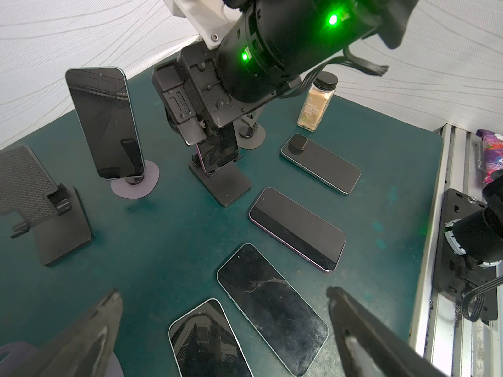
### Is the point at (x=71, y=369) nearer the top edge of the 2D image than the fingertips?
no

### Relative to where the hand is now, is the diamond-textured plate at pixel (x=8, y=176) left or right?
left

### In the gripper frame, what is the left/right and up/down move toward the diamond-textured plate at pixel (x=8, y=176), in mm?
left 262 / down 24

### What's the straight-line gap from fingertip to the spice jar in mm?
418

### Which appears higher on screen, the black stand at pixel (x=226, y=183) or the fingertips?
the black stand at pixel (x=226, y=183)

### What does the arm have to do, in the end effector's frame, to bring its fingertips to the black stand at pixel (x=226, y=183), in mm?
right 10 / down 88 / forward 278

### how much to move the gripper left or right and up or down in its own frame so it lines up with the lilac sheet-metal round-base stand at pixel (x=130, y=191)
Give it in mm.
left 161 / down 97

